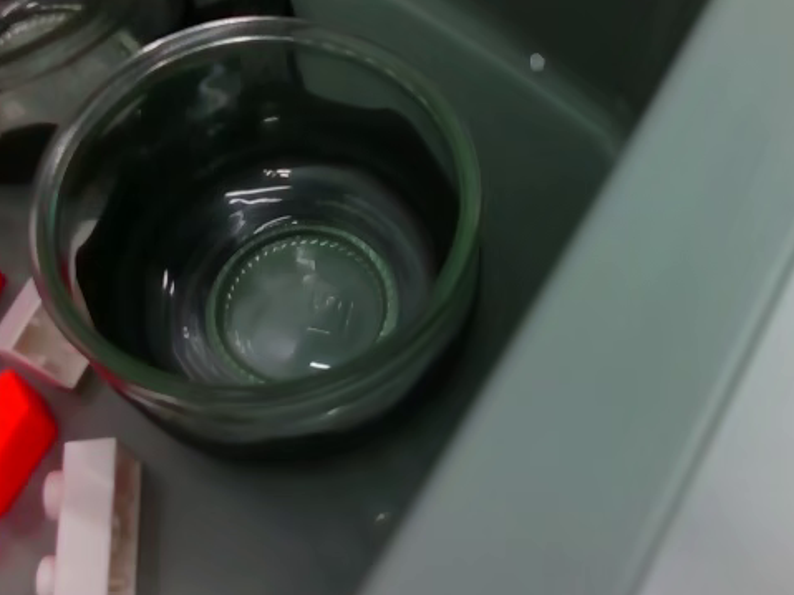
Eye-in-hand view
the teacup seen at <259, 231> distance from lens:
21 cm
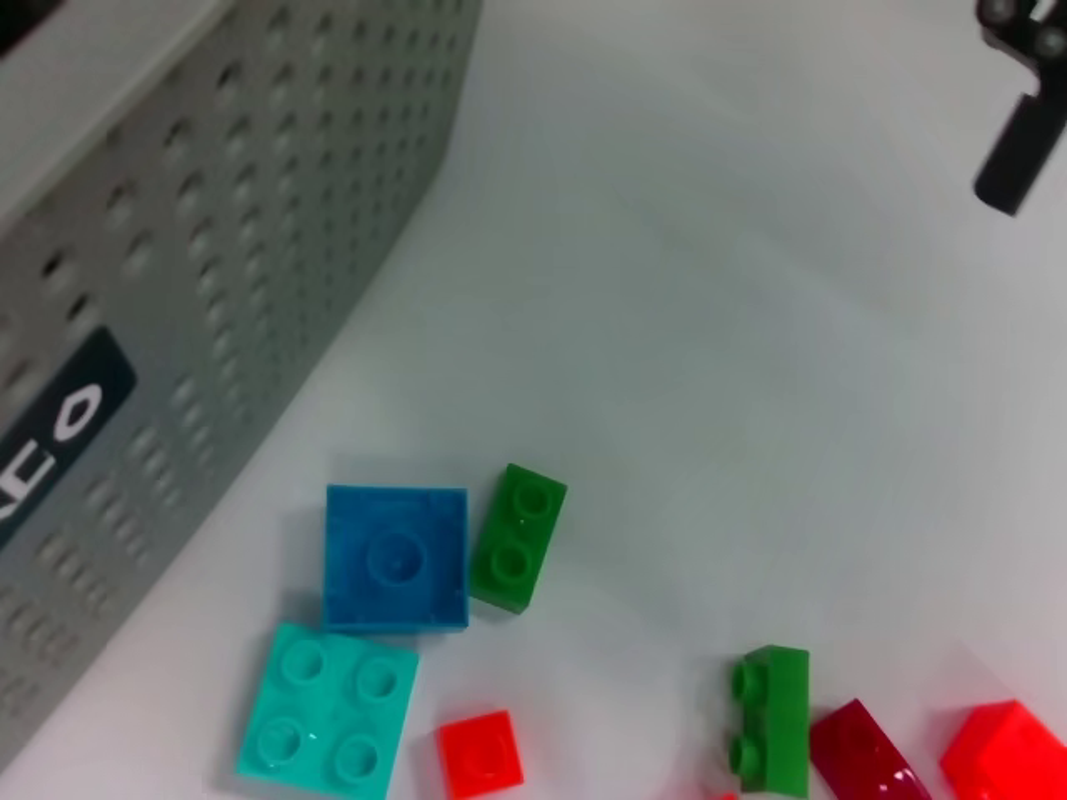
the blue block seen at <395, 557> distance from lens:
22 cm
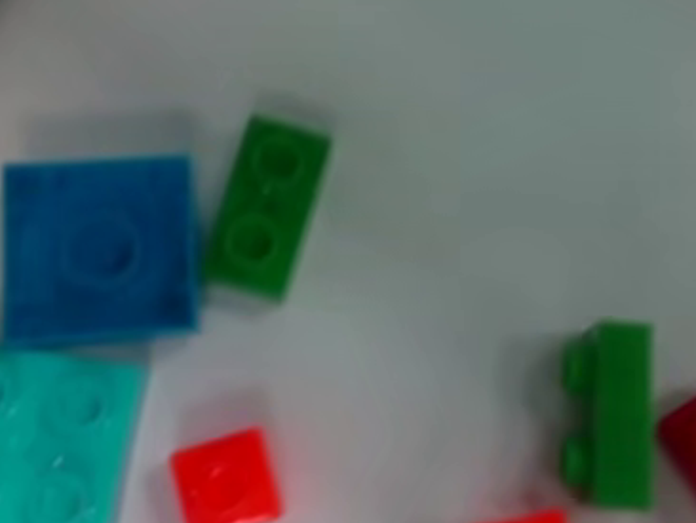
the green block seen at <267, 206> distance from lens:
20 cm
